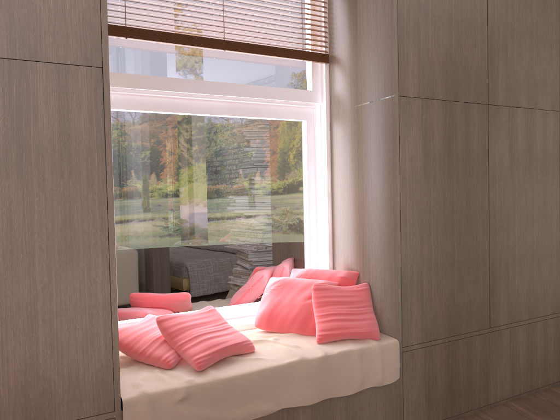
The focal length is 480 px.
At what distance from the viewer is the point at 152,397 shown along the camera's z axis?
1.93 m

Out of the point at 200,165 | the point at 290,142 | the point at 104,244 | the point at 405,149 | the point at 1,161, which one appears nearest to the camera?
the point at 1,161

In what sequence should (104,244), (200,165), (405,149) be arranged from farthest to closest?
(200,165) > (405,149) > (104,244)

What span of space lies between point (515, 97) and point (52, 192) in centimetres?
262

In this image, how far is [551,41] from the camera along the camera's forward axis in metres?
3.09

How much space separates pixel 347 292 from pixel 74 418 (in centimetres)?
146

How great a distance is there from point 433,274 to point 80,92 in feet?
6.43

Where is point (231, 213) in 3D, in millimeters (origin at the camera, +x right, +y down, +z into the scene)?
(-289, 21, 2860)

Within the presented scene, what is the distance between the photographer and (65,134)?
5.82ft

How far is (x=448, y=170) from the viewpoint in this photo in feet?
8.82

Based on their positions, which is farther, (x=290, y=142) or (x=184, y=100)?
(x=290, y=142)

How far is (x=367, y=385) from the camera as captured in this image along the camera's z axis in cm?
243

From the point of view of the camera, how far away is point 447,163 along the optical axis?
268 centimetres

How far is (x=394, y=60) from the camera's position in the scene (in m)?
2.50

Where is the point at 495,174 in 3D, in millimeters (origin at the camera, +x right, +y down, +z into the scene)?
(1277, -209, 2870)

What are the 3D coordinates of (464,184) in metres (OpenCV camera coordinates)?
(1.04, -0.14, 2.75)

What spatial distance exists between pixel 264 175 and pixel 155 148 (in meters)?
0.67

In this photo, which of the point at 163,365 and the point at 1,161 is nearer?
the point at 1,161

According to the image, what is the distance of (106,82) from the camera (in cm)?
184

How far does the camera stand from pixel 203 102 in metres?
2.75

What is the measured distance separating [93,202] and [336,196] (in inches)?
62.1

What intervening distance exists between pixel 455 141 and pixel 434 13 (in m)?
0.70

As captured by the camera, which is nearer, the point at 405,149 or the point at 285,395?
the point at 285,395
